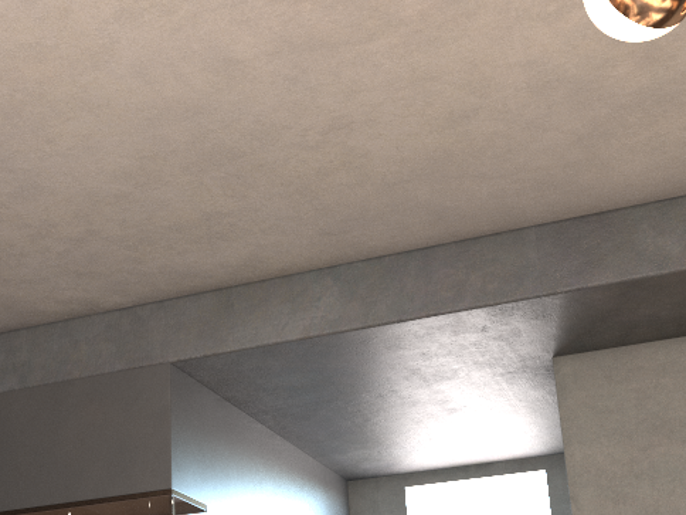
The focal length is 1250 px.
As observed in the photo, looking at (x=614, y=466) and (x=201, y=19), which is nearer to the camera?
(x=201, y=19)

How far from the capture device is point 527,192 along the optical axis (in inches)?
189

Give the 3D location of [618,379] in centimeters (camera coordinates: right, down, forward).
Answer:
(117, 52, 549)

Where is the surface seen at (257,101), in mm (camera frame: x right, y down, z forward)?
(-278, -499, 4062)

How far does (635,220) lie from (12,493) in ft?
9.39

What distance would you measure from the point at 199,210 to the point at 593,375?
1.93 metres

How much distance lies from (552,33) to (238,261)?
183 centimetres

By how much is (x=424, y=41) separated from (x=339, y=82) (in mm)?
316

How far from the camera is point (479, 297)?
16.5 feet

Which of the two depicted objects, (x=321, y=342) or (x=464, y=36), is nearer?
(x=464, y=36)

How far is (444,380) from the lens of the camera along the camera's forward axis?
5833mm

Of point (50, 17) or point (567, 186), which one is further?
point (567, 186)

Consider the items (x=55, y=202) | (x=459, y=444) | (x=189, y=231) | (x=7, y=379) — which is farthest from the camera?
(x=459, y=444)

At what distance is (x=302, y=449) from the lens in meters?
6.77

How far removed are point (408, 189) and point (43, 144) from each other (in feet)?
4.46

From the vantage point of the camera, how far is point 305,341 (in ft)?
17.2

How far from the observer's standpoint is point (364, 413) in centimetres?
623

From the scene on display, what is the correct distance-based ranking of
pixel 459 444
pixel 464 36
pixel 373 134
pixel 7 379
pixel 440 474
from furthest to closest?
pixel 440 474, pixel 459 444, pixel 7 379, pixel 373 134, pixel 464 36

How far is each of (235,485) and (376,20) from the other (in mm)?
2802

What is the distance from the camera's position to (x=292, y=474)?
6584 millimetres

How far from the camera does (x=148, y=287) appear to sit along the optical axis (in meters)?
5.37

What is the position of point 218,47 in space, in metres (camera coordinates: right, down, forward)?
(-0.37, -0.62, 3.77)

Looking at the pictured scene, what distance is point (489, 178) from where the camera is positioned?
467 centimetres
